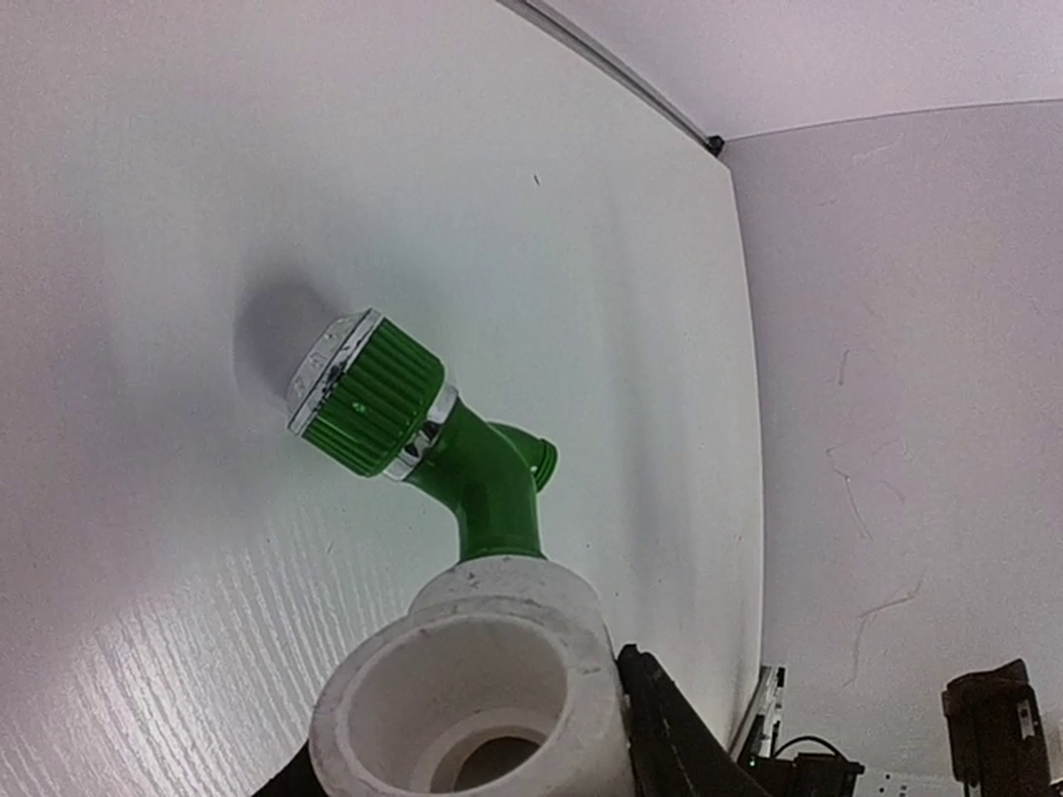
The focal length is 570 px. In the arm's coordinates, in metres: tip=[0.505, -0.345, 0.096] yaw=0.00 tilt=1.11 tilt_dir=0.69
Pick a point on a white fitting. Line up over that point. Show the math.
White fitting: pixel (485, 696)
Going straight down, the gripper lands at: (266, 603)
Gap right in the picture ≈ -0.010 m, ignoring height (the point only appears right of the landing spot because of the viewpoint)
Gap up in the picture ≈ -0.001 m
Picture right, in the arm's axes = (cos(yaw), sin(yaw)) = (cos(0.00), sin(0.00)) = (1.000, 0.000)
Picture up, in the arm's axes = (-sin(yaw), cos(yaw)) = (0.000, 1.000)
Move = gap right × picture right + gap up × picture up = -0.010 × (1.000, 0.000) + (-0.001) × (0.000, 1.000) = (-0.010, -0.001) m
New position = tip + move = (0.505, -0.345) + (-0.010, -0.001) = (0.495, -0.346) m
Distance to move = √((-0.010)² + (-0.001)²) = 0.010 m
Lined up before moving (within 0.02 m)? 0.010 < 0.02, so yes
